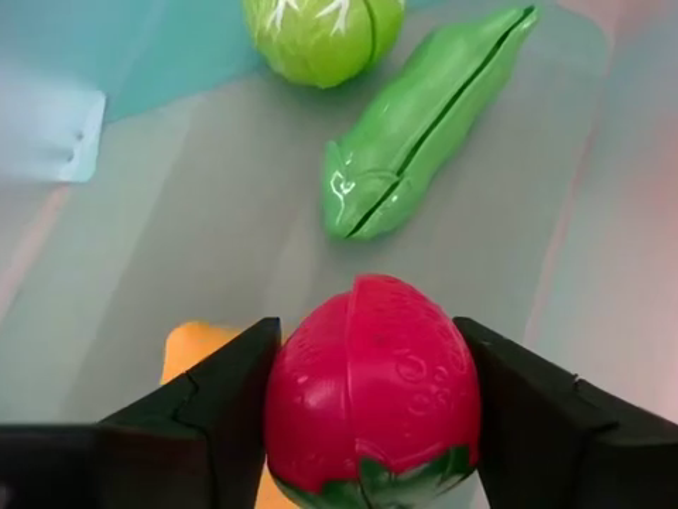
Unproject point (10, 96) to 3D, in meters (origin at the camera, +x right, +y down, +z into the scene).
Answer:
(-0.110, -0.053, 0.149)

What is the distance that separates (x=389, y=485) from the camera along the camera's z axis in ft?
0.24

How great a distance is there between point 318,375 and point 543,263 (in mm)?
116

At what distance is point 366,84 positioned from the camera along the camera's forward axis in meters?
0.17

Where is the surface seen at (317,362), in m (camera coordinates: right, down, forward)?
(-0.004, 0.019, 0.082)

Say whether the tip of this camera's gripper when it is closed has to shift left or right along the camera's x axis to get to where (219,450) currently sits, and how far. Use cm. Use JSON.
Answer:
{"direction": "left", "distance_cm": 2.3}

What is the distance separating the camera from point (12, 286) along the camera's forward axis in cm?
14.6

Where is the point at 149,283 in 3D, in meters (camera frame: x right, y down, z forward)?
(-0.064, 0.010, 0.151)

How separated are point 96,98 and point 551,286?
0.573 ft

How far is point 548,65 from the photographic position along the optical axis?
0.593ft

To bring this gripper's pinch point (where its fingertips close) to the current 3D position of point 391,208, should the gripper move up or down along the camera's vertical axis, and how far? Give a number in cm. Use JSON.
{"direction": "up", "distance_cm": 3.4}

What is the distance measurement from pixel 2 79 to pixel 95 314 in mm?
85

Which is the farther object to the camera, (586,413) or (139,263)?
(139,263)

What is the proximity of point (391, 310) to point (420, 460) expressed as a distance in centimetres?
2.7

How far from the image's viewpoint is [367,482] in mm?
72

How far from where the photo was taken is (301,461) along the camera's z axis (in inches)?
2.98

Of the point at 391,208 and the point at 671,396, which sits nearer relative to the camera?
the point at 391,208

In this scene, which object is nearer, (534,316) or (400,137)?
(400,137)

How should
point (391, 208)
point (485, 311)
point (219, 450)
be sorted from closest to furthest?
point (219, 450)
point (391, 208)
point (485, 311)

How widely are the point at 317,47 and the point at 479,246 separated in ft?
0.28

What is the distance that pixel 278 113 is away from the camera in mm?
167

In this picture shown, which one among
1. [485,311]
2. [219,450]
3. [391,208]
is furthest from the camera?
[485,311]

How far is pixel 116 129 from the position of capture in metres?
0.16

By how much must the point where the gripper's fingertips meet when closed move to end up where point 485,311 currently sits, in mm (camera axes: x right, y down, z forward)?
(44, 0, 50)

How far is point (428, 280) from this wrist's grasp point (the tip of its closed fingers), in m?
0.06

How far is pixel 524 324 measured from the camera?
0.526 ft
